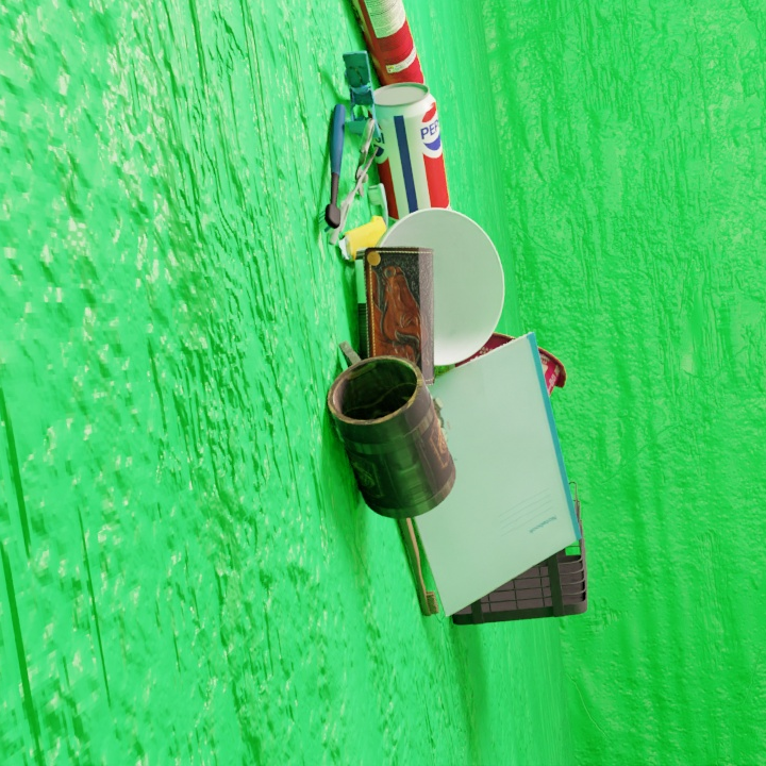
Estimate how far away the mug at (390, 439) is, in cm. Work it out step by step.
Endpoints: (361, 360), (423, 514)
Physical size ≈ 13.3 cm
Size in the image = √((423 - 361)² + (514 - 360)²) = 166 px
Focal length ≈ 980 px
Depth = focal length × physical size / size in the image = 980 × 13.3 / 166 = 78.5 cm
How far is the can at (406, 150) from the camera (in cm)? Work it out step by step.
Endpoints: (400, 82), (417, 210)
Physical size ≈ 13.4 cm
Size in the image = √((417 - 400)² + (210 - 82)²) = 129 px
Depth = focal length × physical size / size in the image = 980 × 13.4 / 129 = 101.8 cm
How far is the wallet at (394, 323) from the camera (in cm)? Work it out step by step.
Endpoints: (425, 248), (427, 383)
Physical size ≈ 11.9 cm
Size in the image = √((427 - 425)² + (383 - 248)²) = 135 px
Depth = focal length × physical size / size in the image = 980 × 11.9 / 135 = 86.4 cm
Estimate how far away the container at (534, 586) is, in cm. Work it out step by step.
Endpoints: (452, 623), (583, 541)
Physical size ≈ 19.3 cm
Size in the image = √((583 - 452)² + (623 - 541)²) = 155 px
Depth = focal length × physical size / size in the image = 980 × 19.3 / 155 = 122.0 cm
